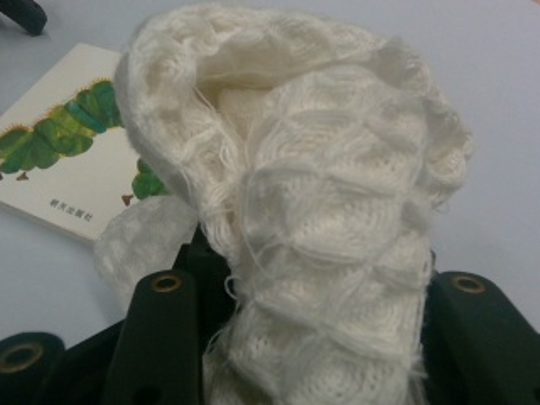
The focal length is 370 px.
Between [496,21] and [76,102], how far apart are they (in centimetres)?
33.2

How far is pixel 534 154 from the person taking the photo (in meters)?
0.230

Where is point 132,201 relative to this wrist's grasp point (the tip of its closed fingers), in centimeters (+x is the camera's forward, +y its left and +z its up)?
(7.8, 7.8, 0.7)

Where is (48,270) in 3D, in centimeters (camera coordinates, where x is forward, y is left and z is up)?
(18.4, 11.3, -3.5)

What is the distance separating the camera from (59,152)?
0.669 ft

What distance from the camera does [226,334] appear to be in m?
0.076

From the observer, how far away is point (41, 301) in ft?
0.577

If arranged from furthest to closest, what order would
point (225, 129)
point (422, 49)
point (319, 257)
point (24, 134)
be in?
1. point (422, 49)
2. point (24, 134)
3. point (225, 129)
4. point (319, 257)

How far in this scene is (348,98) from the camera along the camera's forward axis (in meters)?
0.073

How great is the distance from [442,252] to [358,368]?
0.155m

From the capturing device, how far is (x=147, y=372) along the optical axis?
0.051 m

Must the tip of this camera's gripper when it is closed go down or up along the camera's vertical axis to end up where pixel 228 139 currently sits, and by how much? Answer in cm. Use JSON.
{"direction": "up", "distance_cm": 2.0}

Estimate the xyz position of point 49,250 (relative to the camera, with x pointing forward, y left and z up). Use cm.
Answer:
(18.9, 11.6, -2.5)

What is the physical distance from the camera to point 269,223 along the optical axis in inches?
2.68

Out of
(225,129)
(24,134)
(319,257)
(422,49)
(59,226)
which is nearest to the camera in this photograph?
(319,257)

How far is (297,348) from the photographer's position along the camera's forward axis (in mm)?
62

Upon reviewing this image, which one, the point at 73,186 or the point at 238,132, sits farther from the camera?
the point at 73,186

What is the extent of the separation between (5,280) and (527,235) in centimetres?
27.4

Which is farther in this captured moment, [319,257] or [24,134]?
[24,134]

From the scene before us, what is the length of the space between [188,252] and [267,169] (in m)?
0.027

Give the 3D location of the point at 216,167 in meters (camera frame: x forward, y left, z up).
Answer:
(0.080, 0.012, 0.008)

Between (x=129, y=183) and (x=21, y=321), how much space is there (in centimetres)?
8.4

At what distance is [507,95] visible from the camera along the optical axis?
0.258 meters

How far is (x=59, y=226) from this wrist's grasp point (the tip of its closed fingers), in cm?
13.3

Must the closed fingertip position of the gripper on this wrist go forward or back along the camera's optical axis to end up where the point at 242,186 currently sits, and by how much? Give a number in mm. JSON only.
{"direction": "back", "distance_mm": 36}

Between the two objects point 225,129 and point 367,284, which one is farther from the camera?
point 225,129

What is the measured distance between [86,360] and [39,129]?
196mm
